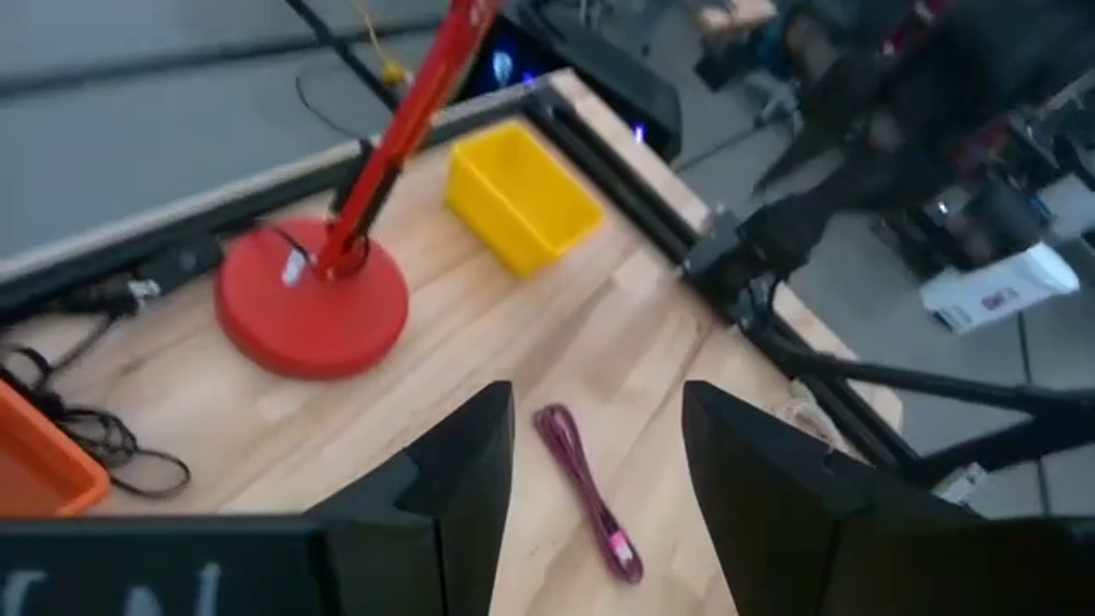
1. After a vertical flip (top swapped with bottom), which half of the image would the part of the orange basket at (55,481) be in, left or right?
Left
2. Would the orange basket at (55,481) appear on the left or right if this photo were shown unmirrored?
Left
